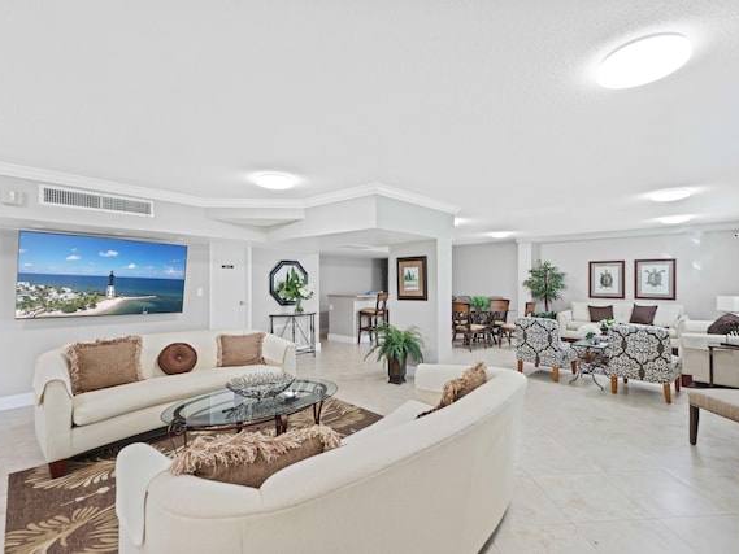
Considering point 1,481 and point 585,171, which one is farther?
point 585,171

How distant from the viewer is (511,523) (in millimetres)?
2044

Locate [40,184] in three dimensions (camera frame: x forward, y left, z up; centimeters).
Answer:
(367, 322, 91)

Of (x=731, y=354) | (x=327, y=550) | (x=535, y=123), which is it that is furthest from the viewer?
(x=731, y=354)

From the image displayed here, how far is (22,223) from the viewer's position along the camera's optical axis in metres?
3.82

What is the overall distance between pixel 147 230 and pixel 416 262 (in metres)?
3.50

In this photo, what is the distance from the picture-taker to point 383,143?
2.87m

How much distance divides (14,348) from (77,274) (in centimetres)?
99

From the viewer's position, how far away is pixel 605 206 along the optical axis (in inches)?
203

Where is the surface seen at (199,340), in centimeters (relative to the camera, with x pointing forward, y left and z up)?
(419, 192, -72)

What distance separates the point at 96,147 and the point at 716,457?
17.9 ft

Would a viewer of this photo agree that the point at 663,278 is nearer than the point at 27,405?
No

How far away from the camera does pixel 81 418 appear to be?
9.20 feet

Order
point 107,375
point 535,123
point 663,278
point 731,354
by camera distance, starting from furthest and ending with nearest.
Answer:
point 663,278 → point 731,354 → point 107,375 → point 535,123

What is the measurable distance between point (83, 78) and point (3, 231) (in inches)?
126

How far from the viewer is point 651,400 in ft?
13.5

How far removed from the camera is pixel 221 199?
4.75 metres

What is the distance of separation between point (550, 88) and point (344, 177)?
2125mm

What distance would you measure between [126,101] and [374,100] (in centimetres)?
151

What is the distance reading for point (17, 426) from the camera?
358 cm

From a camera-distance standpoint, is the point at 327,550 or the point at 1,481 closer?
the point at 327,550

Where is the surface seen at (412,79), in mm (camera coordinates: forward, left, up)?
(1968, -235, 1068)

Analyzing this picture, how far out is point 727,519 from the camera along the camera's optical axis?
2026mm
